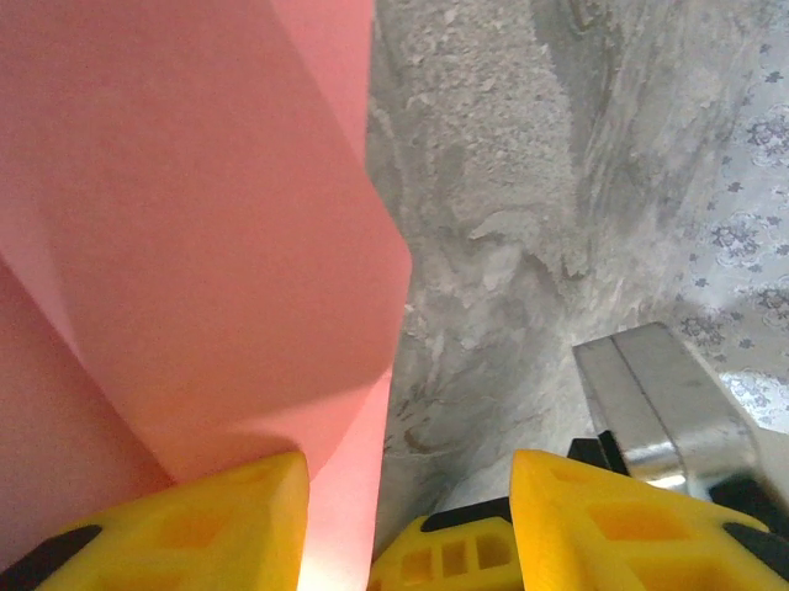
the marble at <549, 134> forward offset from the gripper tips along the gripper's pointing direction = 4 in
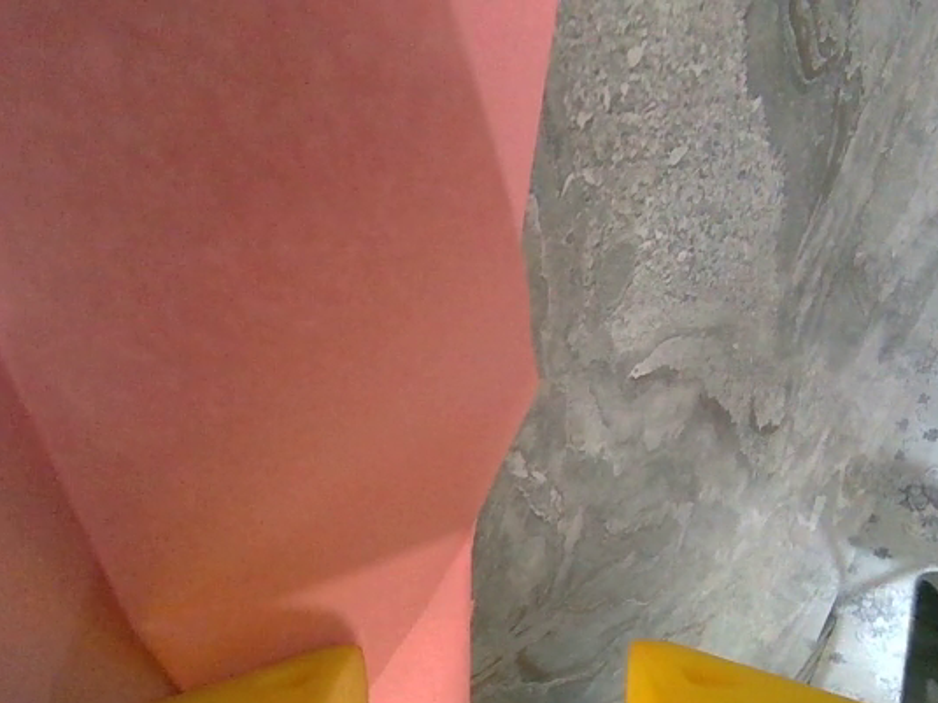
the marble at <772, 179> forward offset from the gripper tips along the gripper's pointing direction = 4 in
